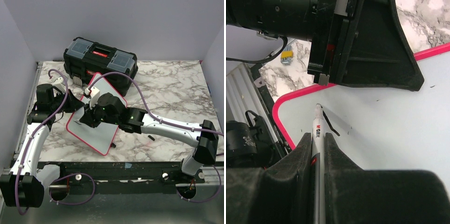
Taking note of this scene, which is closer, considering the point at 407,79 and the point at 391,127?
the point at 407,79

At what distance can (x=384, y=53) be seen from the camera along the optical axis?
141mm

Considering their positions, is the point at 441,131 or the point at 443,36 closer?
the point at 441,131

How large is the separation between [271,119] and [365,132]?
336 millimetres

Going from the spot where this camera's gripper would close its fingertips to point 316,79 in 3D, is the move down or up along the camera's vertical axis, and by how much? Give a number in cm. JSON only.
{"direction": "up", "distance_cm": 4.4}

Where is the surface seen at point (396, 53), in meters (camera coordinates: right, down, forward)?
(0.045, -0.045, 0.143)

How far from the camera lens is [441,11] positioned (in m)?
0.414

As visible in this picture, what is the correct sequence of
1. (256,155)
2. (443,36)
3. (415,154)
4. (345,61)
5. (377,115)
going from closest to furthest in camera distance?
1. (345,61)
2. (377,115)
3. (415,154)
4. (256,155)
5. (443,36)

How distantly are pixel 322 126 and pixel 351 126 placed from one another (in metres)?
0.047

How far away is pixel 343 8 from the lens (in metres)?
0.108

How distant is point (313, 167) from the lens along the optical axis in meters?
0.107

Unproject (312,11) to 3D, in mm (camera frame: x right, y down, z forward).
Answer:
(-16, -63, 113)

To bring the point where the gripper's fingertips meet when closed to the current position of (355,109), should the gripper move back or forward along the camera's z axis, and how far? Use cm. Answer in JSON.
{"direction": "forward", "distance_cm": 3.1}

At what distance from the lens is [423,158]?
0.206 m

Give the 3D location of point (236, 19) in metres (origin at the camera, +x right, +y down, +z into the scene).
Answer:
(-0.069, -0.063, 0.120)

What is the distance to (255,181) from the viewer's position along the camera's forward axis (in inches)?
1.45

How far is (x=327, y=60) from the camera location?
0.129 metres

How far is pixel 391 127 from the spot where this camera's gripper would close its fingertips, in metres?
0.077

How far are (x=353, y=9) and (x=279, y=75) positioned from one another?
1.344 feet

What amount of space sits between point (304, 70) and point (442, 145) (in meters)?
0.362

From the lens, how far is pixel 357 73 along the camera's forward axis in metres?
0.146

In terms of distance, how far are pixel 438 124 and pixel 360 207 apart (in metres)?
0.177

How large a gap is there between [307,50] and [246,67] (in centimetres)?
20.1

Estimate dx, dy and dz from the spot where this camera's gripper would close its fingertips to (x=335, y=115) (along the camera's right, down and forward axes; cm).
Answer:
(1.1, -1.7, 3.6)

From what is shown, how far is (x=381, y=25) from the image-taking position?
130 mm

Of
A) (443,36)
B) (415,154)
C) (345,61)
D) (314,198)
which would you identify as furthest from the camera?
(443,36)

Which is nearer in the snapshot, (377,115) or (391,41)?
(391,41)
